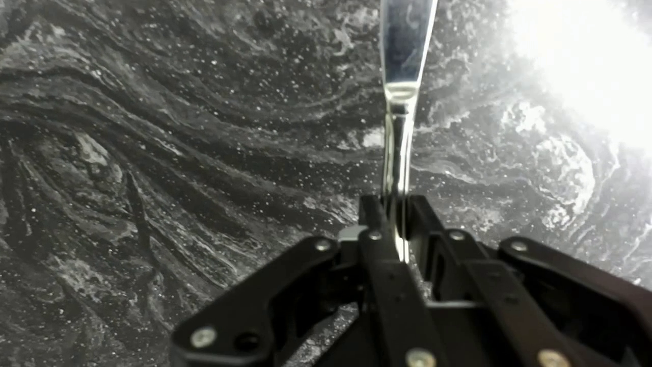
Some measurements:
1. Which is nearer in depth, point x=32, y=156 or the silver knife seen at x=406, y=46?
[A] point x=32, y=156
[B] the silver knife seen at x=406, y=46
B
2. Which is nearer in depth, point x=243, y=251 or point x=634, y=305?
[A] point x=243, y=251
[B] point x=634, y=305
B
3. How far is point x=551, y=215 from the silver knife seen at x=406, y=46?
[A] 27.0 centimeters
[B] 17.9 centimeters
B
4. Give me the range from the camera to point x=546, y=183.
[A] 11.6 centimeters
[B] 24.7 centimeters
B
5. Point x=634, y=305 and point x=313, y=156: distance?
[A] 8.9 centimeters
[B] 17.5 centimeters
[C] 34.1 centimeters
B
